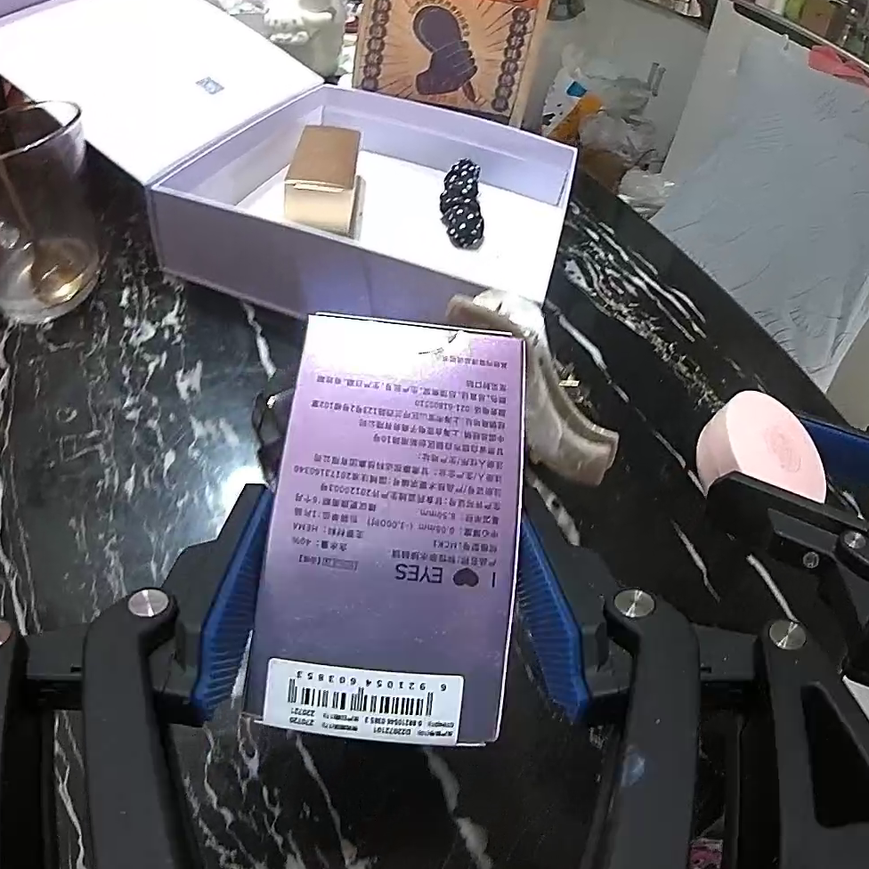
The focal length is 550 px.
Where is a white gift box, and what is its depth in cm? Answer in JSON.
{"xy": [197, 104], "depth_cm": 33.0}
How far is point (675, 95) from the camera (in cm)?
186.3
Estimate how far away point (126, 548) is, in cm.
19.3
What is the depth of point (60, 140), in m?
0.219
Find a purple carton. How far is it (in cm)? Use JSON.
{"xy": [389, 563], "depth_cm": 10.0}
